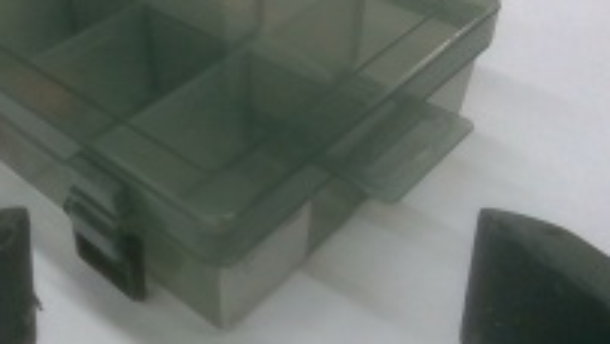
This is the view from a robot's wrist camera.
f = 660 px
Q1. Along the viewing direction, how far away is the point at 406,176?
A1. 7.0 inches

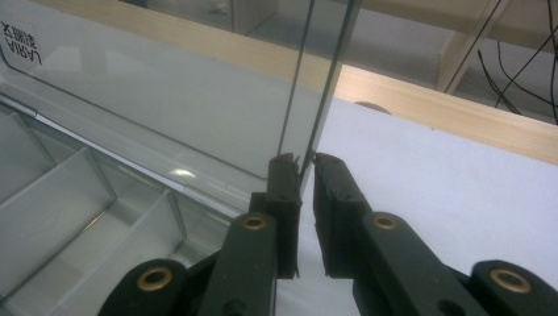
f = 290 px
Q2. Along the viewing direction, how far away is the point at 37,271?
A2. 5.2 inches

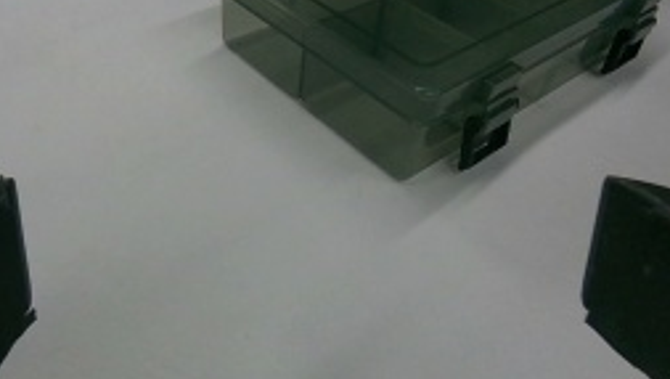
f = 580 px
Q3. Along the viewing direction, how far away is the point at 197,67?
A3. 10.9 inches

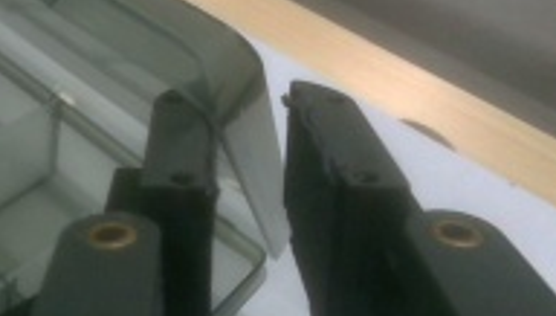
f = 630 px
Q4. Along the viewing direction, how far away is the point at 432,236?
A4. 2.7 inches

